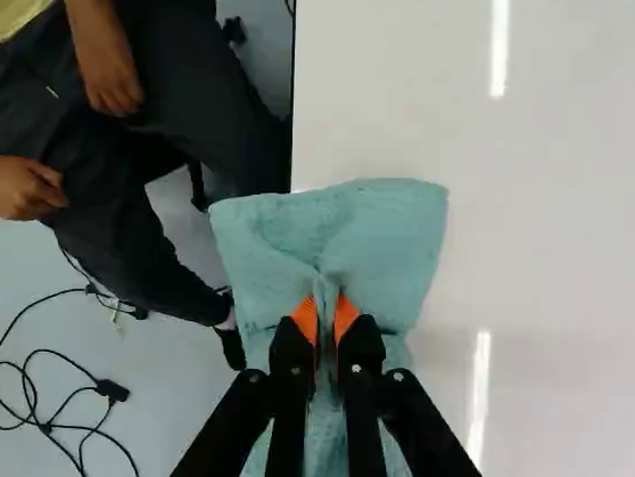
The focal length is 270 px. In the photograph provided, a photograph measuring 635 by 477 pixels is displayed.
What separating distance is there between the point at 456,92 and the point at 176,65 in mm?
390

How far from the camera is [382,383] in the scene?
0.390ft

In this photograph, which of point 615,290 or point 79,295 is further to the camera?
point 79,295

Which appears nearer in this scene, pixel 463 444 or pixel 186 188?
pixel 463 444

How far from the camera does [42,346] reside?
1079 mm

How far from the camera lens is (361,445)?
0.291 feet

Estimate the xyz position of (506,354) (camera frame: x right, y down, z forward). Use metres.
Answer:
(0.142, 0.087, 0.193)

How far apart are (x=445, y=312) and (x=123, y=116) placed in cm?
53.0

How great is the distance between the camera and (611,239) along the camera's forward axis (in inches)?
7.54

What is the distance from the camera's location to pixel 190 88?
416mm

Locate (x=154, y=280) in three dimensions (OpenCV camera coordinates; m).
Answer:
(-0.322, 0.084, 0.537)

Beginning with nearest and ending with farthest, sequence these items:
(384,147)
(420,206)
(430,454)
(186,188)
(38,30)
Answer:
(430,454) → (420,206) → (384,147) → (38,30) → (186,188)

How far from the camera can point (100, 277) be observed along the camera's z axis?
0.488 metres

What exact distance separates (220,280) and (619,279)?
102.3 cm

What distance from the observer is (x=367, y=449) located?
0.088m

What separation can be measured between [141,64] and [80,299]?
1.078m

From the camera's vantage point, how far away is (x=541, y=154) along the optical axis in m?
0.201

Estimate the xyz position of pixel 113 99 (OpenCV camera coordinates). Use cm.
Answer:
(-28.5, -19.3, 39.6)

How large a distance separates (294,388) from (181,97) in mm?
450

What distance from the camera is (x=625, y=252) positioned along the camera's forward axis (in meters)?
0.190

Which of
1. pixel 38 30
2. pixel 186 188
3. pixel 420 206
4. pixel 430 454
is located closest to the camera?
pixel 430 454

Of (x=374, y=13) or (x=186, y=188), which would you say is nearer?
(x=374, y=13)

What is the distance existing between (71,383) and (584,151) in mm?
1612
